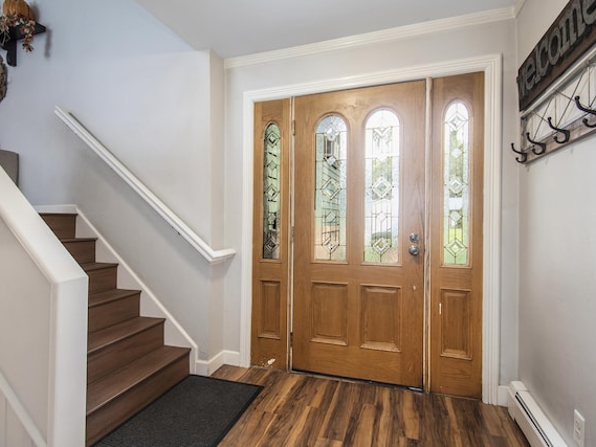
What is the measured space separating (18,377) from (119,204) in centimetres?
142

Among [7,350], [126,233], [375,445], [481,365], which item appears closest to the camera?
[7,350]

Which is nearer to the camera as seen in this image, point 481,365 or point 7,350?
point 7,350

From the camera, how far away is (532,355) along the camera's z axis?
1.66 metres

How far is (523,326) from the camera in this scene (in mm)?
1788

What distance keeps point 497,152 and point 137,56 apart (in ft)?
8.41

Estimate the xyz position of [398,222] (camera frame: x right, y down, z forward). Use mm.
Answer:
(641, -7, 2070)

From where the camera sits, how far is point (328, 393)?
2.01m

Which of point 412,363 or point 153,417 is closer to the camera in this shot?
point 153,417

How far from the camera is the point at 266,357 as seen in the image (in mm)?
2325

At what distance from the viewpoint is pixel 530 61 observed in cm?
162

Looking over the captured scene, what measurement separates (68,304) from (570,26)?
2.17 meters

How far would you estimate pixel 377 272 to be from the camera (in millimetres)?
2111

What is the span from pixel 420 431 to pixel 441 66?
2045mm

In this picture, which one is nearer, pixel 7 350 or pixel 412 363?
pixel 7 350

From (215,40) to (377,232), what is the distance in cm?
167

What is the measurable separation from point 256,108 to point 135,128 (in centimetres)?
94

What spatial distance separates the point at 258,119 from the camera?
2340 millimetres

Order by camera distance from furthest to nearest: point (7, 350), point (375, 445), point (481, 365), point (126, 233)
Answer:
point (126, 233) → point (481, 365) → point (375, 445) → point (7, 350)

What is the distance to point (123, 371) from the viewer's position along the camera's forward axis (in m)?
1.85

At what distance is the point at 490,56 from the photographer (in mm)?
1880

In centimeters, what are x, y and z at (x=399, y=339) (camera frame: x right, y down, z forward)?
(65, 74, 207)

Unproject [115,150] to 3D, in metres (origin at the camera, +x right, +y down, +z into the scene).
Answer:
(-1.42, -0.57, 2.46)
